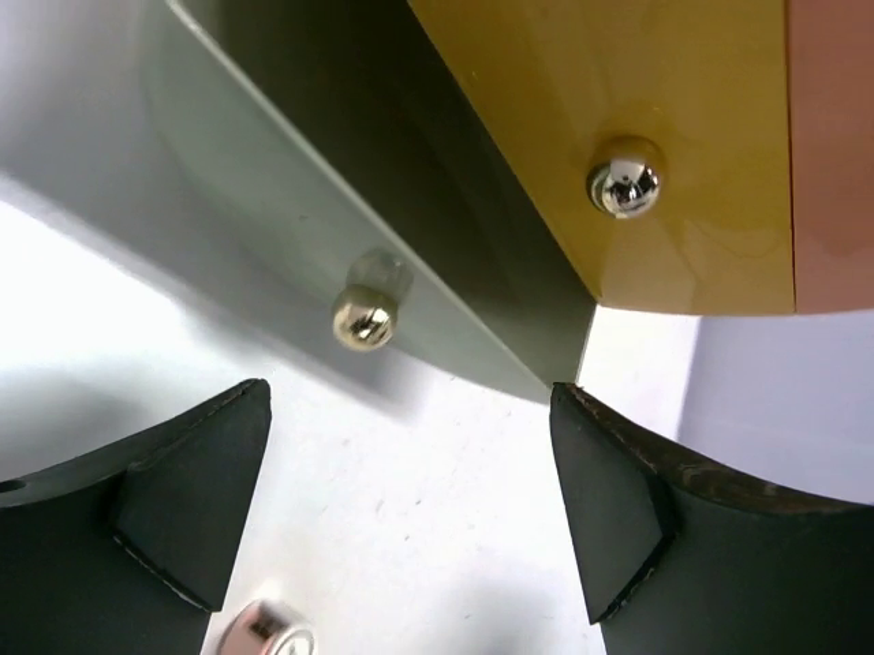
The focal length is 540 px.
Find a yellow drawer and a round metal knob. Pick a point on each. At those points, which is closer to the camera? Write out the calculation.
Yellow drawer: pixel (563, 75), depth ≈ 13.7 cm
Round metal knob: pixel (365, 313), depth ≈ 17.9 cm
Comparison: 13.7 < 17.9
Answer: yellow drawer
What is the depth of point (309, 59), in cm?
11.0
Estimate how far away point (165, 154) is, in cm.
18.6
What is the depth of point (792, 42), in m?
0.112
